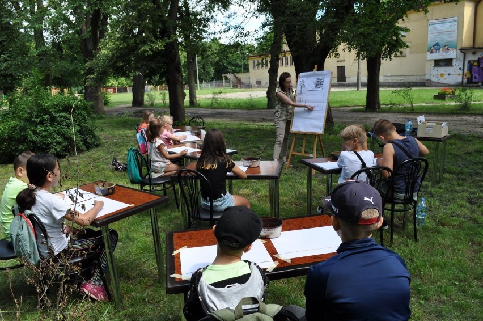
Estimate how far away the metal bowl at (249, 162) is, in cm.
414.8
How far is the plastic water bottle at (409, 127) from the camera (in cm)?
560.5
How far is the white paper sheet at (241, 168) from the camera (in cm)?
412.5
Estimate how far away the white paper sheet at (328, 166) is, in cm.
425.4
